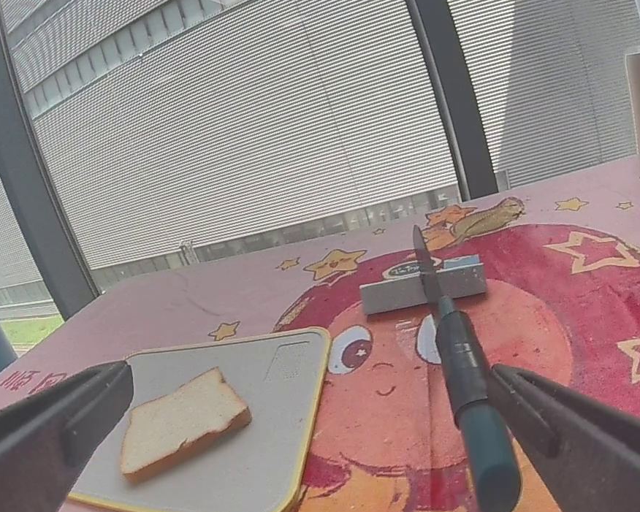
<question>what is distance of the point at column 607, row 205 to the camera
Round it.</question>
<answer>36 cm</answer>
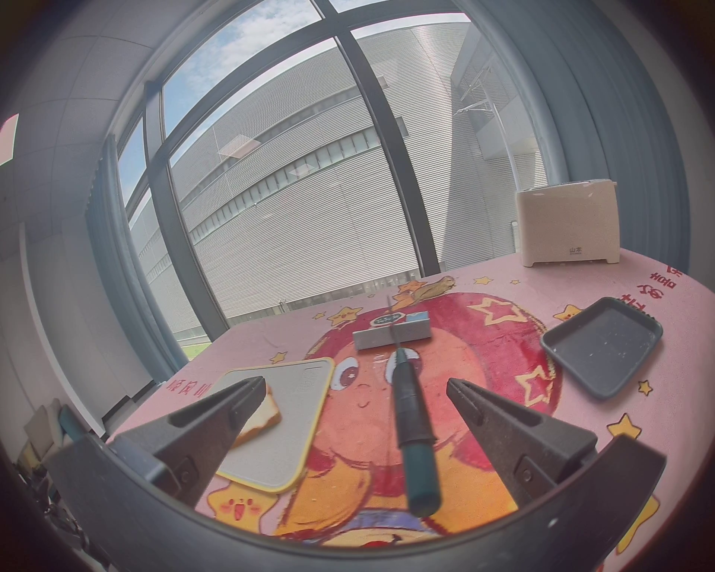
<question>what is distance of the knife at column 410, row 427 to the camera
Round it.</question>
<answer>10 cm</answer>
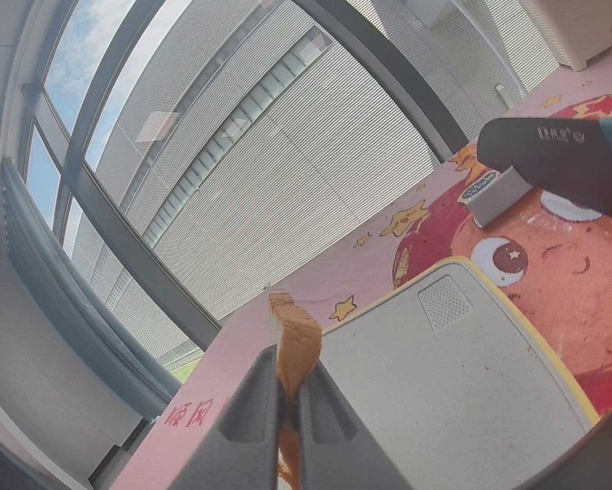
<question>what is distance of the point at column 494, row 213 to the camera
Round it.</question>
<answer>17 cm</answer>
